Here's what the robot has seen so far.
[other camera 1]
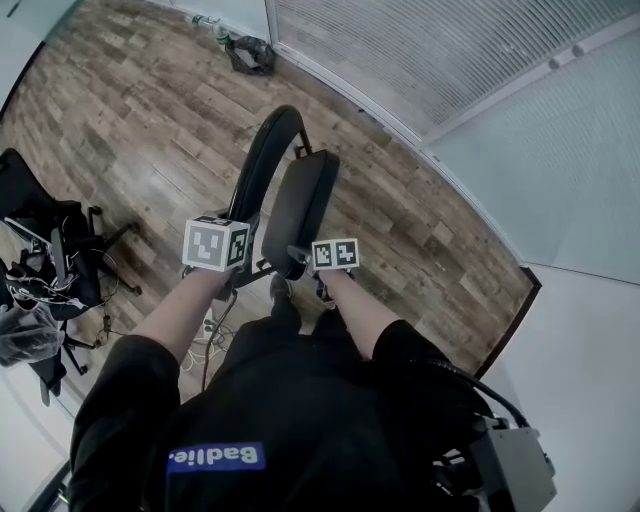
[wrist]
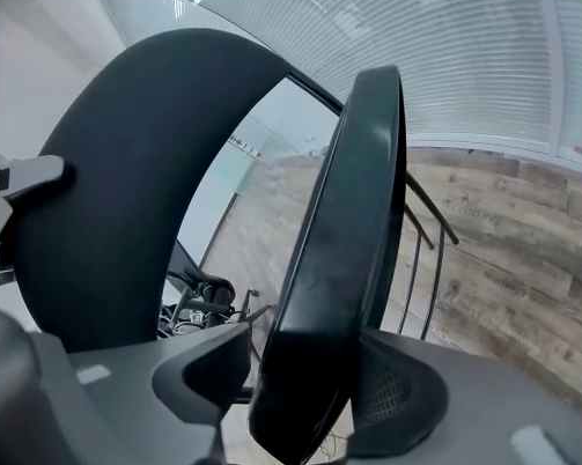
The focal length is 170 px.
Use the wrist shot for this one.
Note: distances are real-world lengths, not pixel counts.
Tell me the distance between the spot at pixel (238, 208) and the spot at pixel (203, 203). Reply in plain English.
Somewhere around 0.9 meters.
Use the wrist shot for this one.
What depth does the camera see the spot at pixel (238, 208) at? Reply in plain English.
About 3.7 meters from the camera.
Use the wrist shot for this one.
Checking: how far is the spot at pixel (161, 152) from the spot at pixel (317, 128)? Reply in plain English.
Somewhere around 1.5 meters.
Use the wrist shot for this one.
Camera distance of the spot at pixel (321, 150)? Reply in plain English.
It's roughly 1.6 meters from the lens.
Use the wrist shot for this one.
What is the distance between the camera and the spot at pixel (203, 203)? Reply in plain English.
It's about 3.7 meters away.
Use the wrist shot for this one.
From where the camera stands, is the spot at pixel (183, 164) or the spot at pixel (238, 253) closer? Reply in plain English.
The spot at pixel (183, 164) is nearer.
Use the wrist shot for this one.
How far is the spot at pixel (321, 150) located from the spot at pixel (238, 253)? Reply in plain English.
The distance is about 1.8 meters.
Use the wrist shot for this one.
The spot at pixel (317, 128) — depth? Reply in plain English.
Around 1.3 meters.
